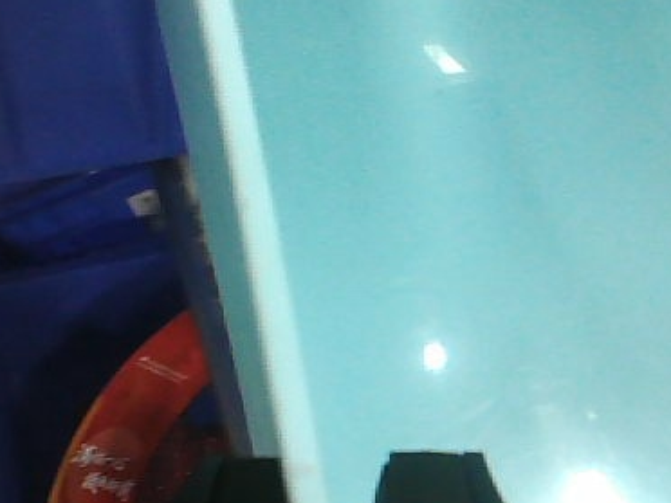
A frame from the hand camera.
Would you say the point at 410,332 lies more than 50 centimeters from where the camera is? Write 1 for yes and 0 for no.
0
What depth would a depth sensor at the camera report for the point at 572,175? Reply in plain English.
Measured from the camera, the point at 572,175 is 23.0 centimeters away.
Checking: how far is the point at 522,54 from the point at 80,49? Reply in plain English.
The point at 522,54 and the point at 80,49 sit about 23.4 centimeters from each other.
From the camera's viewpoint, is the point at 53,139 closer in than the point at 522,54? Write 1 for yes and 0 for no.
0
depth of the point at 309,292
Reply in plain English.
The camera depth at the point at 309,292 is 21.6 centimeters.
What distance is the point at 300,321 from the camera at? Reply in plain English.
Measured from the camera, the point at 300,321 is 21.2 centimeters away.
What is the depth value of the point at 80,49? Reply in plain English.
The z-distance from the camera to the point at 80,49 is 40.0 centimeters.
